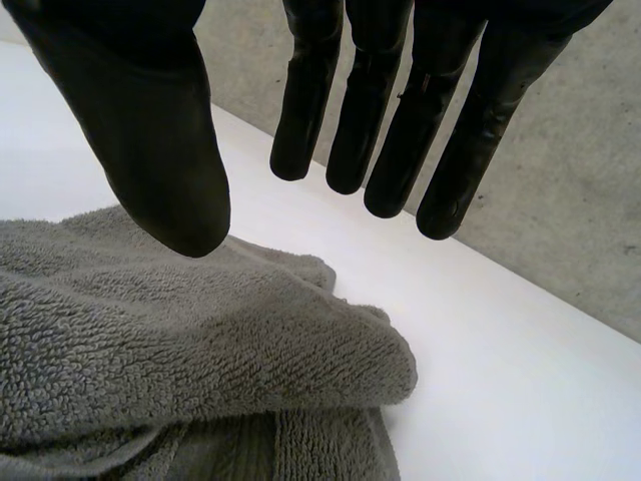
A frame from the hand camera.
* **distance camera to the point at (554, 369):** 15.1 inches.
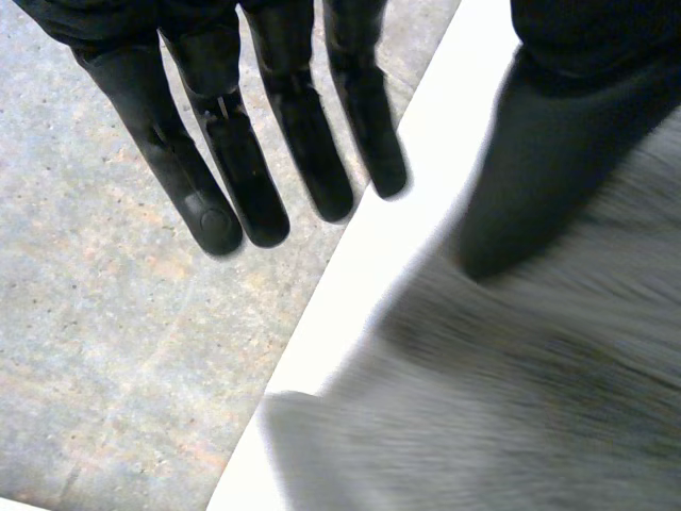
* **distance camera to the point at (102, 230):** 16.1 inches.
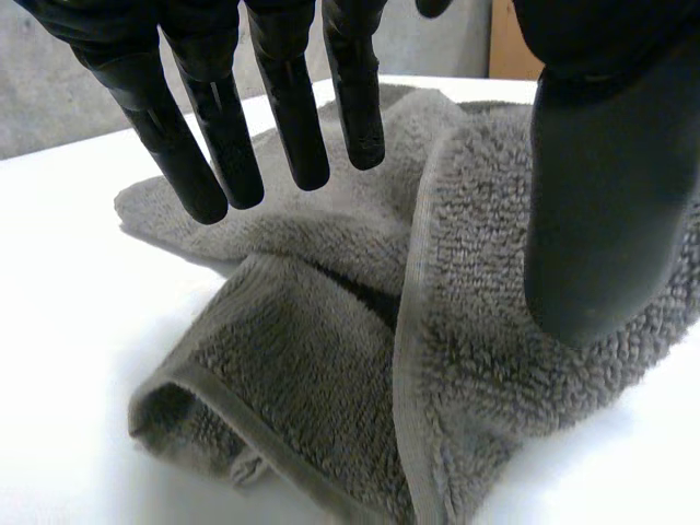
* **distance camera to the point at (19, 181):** 19.1 inches.
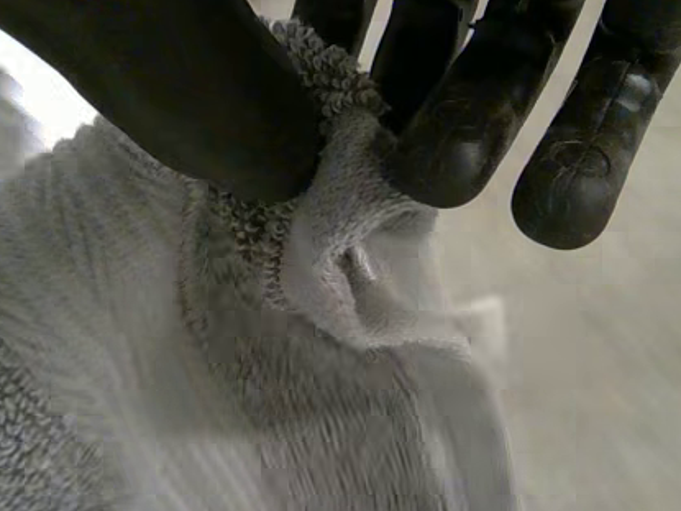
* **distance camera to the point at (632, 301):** 21.3 inches.
